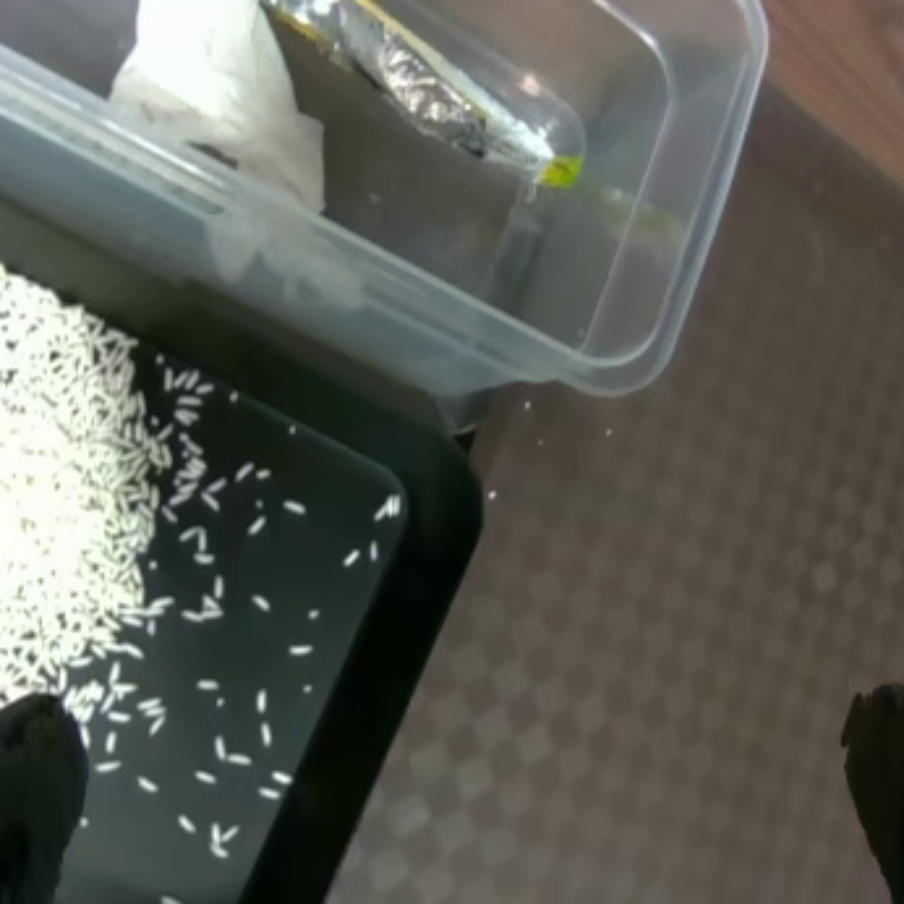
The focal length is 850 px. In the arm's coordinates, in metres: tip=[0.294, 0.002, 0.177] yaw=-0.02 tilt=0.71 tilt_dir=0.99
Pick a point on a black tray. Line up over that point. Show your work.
Black tray: pixel (343, 455)
Spot straight below the gripper: (209, 613)
Gap right in the image ≈ 0.041 m
Gap up in the image ≈ 0.050 m
Image right, in the arm's axes = (cos(yaw), sin(yaw)) = (cos(-0.02), sin(-0.02)) = (1.000, -0.020)
Image up, in the arm's axes = (-sin(yaw), cos(yaw)) = (0.020, 1.000)
Move = gap right · image right + gap up · image up = 0.041 · (1.000, -0.020) + 0.050 · (0.020, 1.000) = (0.042, 0.049) m
Target = tip + move = (0.294, 0.002) + (0.042, 0.049) = (0.336, 0.051) m
Distance to move = √(0.042² + 0.049²) = 0.065 m
Already lined up (within 0.02 m)? 0.065 ≥ 0.02, so no
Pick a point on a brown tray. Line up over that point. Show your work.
Brown tray: pixel (774, 542)
Spot straight below the gripper: (209, 613)
Gap right in the image ≈ 0.229 m
Gap up in the image ≈ 0.023 m
Image right, in the arm's axes = (cos(yaw), sin(yaw)) = (cos(-0.02), sin(-0.02)) = (1.000, -0.020)
Image up, in the arm's axes = (-sin(yaw), cos(yaw)) = (0.020, 1.000)
Move = gap right · image right + gap up · image up = 0.229 · (1.000, -0.020) + 0.023 · (0.020, 1.000) = (0.229, 0.018) m
Target = tip + move = (0.294, 0.002) + (0.229, 0.018) = (0.523, 0.020) m
Distance to move = √(0.229² + 0.018²) = 0.230 m
Already lined up (within 0.02 m)? 0.230 ≥ 0.02, so no
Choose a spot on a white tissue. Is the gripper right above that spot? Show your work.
White tissue: pixel (205, 84)
Spot straight below the gripper: (209, 613)
Gap right in the image ≈ -0.012 m
Gap up in the image ≈ 0.155 m
Image right, in the arm's axes = (cos(yaw), sin(yaw)) = (cos(-0.02), sin(-0.02)) = (1.000, -0.020)
Image up, in the arm's axes = (-sin(yaw), cos(yaw)) = (0.020, 1.000)
Move = gap right · image right + gap up · image up = -0.012 · (1.000, -0.020) + 0.155 · (0.020, 1.000) = (-0.009, 0.155) m
Target = tip + move = (0.294, 0.002) + (-0.009, 0.155) = (0.285, 0.157) m
Distance to move = √((-0.009)² + 0.155²) = 0.155 m
Lined up (within 0.02 m)? 0.155 ≥ 0.02, so no
